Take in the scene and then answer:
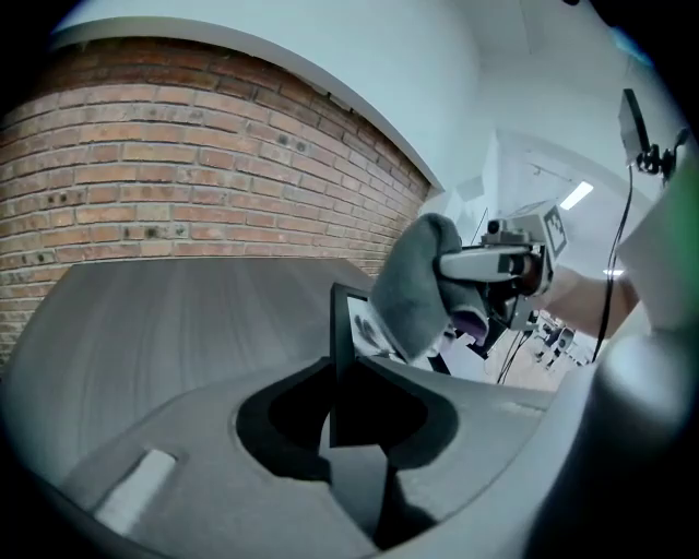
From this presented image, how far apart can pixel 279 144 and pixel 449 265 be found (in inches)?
25.44

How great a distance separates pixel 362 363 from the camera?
0.09m

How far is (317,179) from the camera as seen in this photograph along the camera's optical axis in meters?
0.62

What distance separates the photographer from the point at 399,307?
14.9 centimetres

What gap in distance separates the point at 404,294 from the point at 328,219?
691mm

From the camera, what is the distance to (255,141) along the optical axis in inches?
16.00

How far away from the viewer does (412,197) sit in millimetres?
1119

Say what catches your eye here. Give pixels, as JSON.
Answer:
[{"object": "brick wall", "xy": [197, 164]}]

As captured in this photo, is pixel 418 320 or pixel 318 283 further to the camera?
pixel 318 283

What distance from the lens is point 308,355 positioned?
31.6 cm

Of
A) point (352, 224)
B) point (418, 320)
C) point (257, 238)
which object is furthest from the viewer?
point (352, 224)

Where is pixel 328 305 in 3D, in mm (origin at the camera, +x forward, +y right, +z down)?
(497, -60, 86)

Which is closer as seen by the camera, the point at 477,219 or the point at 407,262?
the point at 407,262

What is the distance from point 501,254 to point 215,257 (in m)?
0.74

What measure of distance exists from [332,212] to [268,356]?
0.67m

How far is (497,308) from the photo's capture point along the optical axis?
0.562 feet

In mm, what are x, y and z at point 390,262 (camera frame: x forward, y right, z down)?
(166, 44, -15)

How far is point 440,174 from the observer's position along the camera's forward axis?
95.5 centimetres
